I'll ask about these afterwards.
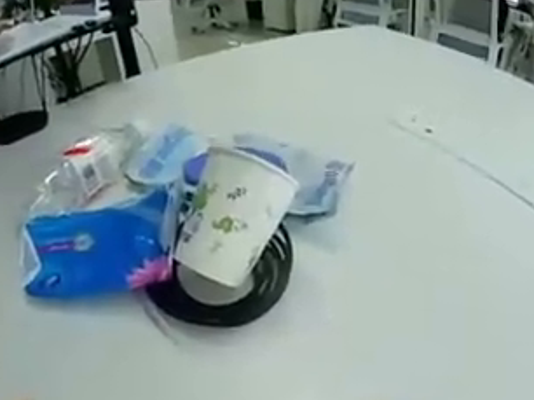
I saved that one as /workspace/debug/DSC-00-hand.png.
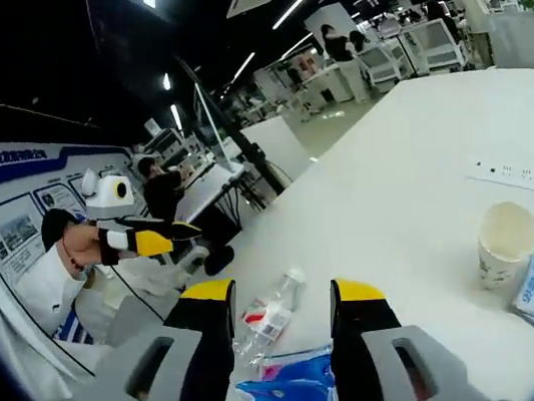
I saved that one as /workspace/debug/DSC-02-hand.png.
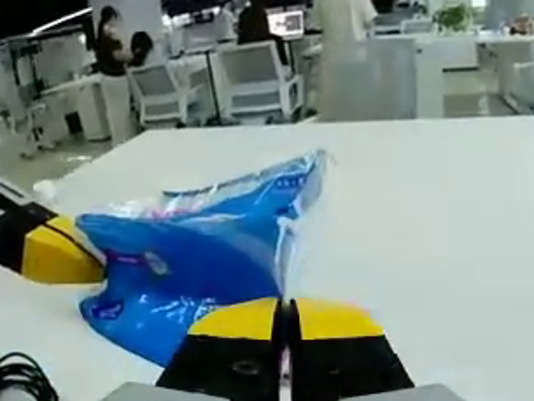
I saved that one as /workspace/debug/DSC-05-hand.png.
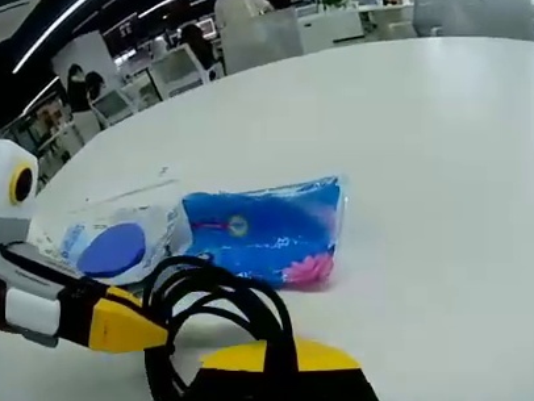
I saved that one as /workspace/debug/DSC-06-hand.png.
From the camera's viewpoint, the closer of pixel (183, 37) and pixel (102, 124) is pixel (183, 37).
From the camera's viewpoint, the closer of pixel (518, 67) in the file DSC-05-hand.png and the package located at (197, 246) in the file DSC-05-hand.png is the package located at (197, 246) in the file DSC-05-hand.png.
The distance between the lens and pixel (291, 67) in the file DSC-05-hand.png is 268.5 centimeters.
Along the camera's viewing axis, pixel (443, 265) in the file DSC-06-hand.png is 15.2 centimeters out.
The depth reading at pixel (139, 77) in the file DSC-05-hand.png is 290.6 centimeters.
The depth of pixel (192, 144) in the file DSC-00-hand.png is 40.7 centimeters.
